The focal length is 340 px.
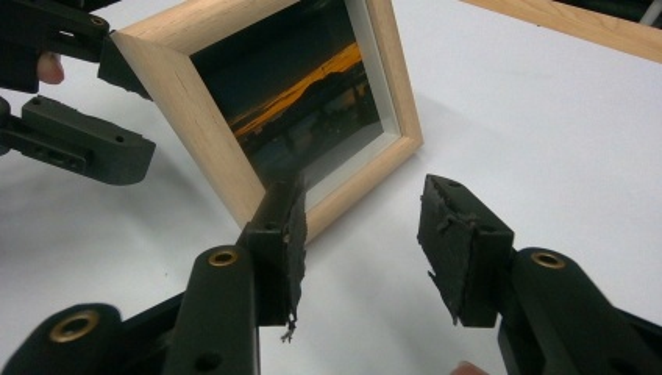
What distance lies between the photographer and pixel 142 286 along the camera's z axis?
0.603ft

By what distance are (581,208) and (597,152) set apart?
0.050 meters

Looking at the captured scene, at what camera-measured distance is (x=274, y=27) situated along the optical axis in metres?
0.149

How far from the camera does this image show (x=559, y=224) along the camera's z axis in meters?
0.186

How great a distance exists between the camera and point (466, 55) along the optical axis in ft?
0.944

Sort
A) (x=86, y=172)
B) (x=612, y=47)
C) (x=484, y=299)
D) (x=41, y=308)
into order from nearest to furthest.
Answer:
1. (x=484, y=299)
2. (x=86, y=172)
3. (x=41, y=308)
4. (x=612, y=47)

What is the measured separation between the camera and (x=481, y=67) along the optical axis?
0.275m

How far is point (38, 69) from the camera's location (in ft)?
0.542

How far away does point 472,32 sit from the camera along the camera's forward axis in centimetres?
30.9

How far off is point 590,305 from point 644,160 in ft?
0.711

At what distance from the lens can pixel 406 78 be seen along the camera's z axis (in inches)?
7.50

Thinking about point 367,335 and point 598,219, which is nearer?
point 367,335

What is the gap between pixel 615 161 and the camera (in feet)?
0.685

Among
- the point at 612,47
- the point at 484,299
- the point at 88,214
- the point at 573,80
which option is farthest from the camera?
the point at 612,47

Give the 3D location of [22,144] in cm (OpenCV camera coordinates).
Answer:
(-10.4, -1.4, 11.4)

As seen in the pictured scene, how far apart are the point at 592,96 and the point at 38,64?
1.126 feet

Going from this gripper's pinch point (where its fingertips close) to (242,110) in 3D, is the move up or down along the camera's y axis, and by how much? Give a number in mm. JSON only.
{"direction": "up", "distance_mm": 41}

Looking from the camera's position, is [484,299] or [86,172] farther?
[86,172]

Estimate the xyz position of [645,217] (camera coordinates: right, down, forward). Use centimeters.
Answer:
(17.2, 1.7, 18.5)

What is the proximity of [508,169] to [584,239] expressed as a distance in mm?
56

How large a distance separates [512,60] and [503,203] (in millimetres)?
150

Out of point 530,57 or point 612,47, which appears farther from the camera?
point 612,47

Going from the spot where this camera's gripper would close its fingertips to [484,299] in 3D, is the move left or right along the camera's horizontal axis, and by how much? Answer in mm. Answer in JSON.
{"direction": "right", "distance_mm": 26}

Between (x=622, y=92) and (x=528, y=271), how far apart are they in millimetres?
265

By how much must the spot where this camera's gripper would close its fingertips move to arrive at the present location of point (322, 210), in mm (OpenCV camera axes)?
(-13, 5, 66)

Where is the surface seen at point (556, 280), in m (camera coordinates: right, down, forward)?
(0.041, 0.017, 0.061)

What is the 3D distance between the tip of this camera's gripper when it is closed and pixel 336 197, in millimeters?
69
